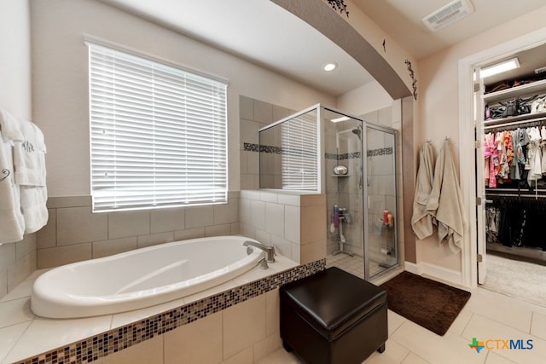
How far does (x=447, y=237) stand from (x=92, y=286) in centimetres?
319

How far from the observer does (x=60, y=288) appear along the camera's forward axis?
1.12m

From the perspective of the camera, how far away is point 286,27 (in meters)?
1.80

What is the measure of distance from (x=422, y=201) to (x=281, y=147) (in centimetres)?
167

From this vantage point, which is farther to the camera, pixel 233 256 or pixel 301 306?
pixel 233 256

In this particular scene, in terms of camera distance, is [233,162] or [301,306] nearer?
[301,306]

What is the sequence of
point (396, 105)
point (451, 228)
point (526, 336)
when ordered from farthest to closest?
1. point (396, 105)
2. point (451, 228)
3. point (526, 336)

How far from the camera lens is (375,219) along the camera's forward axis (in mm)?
2340

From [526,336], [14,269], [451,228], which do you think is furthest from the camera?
[451,228]

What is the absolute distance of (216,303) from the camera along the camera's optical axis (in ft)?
3.56

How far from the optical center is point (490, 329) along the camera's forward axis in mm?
1462

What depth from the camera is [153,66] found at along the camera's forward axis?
5.81ft

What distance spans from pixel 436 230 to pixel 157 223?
9.48 feet

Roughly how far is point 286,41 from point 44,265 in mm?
2701

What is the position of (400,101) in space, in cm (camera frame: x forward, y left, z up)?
(238, -153, 97)

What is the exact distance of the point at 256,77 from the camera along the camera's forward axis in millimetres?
2357

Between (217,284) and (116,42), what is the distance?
203 cm

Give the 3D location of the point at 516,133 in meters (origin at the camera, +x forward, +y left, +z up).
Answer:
(2.65, -3.25, 0.65)

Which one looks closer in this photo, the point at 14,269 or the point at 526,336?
the point at 14,269

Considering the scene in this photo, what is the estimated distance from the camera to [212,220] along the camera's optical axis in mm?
2078

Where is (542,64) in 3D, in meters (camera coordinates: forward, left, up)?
(2.33, -3.17, 1.39)

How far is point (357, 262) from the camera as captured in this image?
7.06ft

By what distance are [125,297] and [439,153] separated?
2.88 metres
